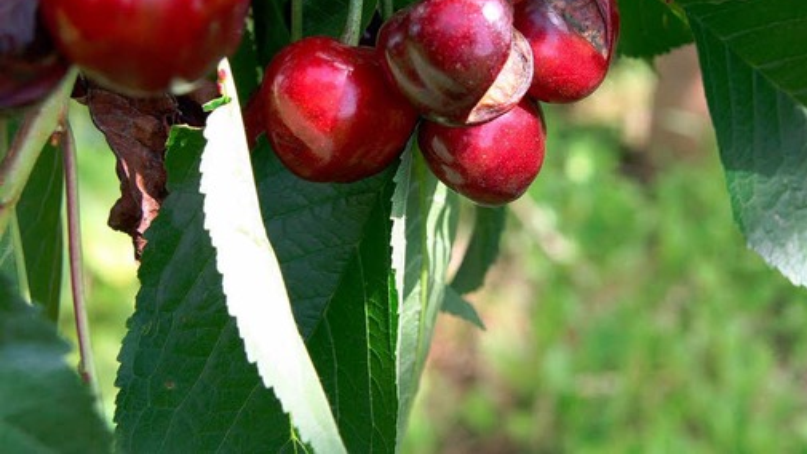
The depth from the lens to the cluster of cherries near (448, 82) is 9.8 inches.
